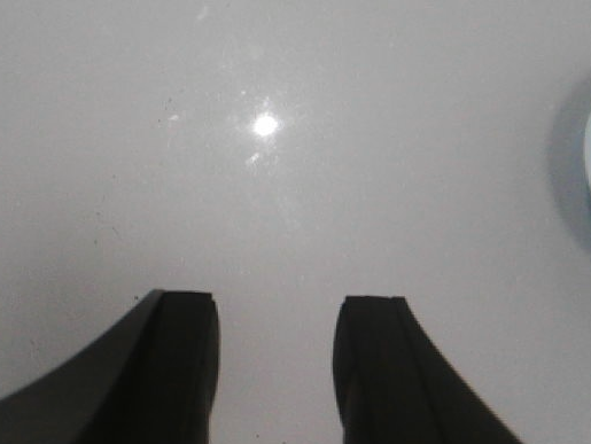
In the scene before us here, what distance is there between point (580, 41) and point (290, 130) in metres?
0.201

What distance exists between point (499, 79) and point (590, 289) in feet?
0.479

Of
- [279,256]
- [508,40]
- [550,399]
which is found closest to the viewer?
[550,399]

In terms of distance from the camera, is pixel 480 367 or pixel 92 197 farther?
pixel 92 197

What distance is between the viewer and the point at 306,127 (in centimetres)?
38.8

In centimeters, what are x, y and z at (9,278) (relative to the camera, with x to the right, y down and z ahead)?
(-19.5, 3.8, 38.3)

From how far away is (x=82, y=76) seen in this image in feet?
1.402

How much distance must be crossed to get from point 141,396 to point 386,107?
1.078 ft

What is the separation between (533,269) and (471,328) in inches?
2.04

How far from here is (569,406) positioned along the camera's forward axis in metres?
0.315

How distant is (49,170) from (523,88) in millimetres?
334

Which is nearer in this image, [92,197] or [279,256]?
[279,256]

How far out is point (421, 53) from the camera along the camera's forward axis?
1.294ft

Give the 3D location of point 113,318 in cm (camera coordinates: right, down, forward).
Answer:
(-11.8, 6.2, 36.3)

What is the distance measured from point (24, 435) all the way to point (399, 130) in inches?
13.34

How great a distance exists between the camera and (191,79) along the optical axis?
0.413 m

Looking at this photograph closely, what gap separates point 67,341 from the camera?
363 millimetres

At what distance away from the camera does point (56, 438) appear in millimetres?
67

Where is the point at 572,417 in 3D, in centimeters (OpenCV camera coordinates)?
(14.9, 10.5, 31.4)

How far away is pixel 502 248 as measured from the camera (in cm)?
34.6

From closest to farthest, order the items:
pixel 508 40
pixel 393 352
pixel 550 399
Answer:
1. pixel 393 352
2. pixel 550 399
3. pixel 508 40

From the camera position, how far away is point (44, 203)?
397 mm
